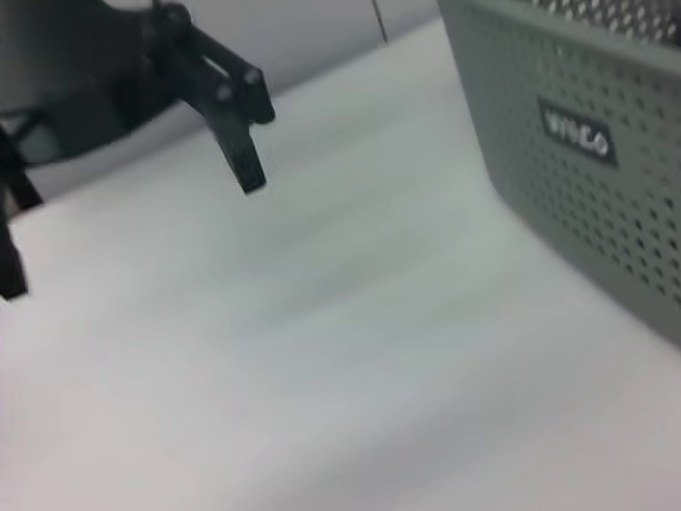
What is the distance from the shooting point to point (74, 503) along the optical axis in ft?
1.356

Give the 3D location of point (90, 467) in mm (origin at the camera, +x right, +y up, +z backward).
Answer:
(-138, -117, -432)

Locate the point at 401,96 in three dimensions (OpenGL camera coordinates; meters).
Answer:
(0.054, 0.140, -0.688)

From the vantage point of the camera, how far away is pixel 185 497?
15.37 inches

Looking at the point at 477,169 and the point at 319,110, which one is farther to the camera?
the point at 319,110

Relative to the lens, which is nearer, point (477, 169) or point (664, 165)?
point (664, 165)

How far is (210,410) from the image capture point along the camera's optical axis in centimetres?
43.7

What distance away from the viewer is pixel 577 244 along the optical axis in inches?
15.95

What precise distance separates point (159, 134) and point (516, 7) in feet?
1.725

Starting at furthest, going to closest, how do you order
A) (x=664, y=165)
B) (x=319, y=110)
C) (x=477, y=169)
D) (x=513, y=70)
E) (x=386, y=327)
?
1. (x=319, y=110)
2. (x=477, y=169)
3. (x=386, y=327)
4. (x=513, y=70)
5. (x=664, y=165)

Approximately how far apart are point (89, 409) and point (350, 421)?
0.178m

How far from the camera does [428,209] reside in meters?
0.528

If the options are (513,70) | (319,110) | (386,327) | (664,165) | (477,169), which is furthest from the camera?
(319,110)

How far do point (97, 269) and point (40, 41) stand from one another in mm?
337

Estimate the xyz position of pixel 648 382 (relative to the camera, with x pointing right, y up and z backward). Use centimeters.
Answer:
(13.7, -5.7, -35.4)

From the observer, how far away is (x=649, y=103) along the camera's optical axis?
0.285m

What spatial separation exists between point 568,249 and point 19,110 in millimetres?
278

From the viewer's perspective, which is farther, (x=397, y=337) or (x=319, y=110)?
(x=319, y=110)

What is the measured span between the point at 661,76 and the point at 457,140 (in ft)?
1.067

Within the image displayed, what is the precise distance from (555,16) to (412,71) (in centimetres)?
40.5

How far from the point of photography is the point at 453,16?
415 mm

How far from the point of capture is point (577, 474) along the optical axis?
0.328 m

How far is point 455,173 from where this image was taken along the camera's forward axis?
55.3 centimetres
